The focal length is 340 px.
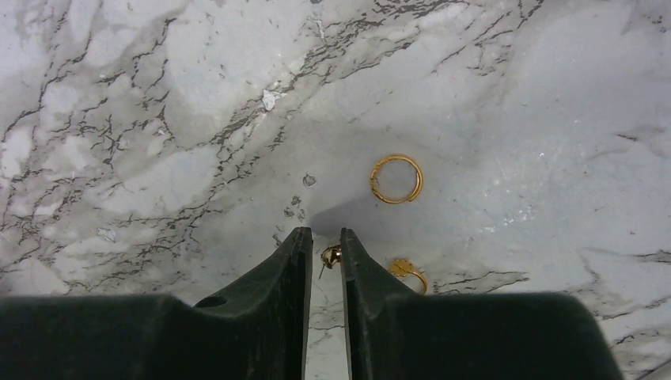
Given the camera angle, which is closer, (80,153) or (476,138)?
(476,138)

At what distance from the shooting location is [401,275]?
0.154m

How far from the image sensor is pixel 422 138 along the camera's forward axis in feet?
0.441

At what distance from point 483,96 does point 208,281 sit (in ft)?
0.516

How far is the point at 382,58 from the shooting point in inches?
5.03

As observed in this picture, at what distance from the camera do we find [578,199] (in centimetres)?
13.0

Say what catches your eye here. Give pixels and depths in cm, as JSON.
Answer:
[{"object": "stud", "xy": [331, 253], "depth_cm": 16.0}]

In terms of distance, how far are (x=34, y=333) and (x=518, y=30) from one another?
0.141 meters

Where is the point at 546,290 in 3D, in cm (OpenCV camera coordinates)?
(8.9, 4.2, 14.5)

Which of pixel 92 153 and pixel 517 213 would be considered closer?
pixel 517 213

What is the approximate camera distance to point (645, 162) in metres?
0.122

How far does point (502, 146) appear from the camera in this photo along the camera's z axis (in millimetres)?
130

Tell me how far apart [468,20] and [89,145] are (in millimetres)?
179

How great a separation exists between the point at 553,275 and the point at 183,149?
17.1cm

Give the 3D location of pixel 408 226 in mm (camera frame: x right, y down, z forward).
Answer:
(31, 15, 148)

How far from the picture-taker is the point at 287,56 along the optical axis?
0.134 m

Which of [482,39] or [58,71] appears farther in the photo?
[58,71]

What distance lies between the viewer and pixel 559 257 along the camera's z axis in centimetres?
13.9
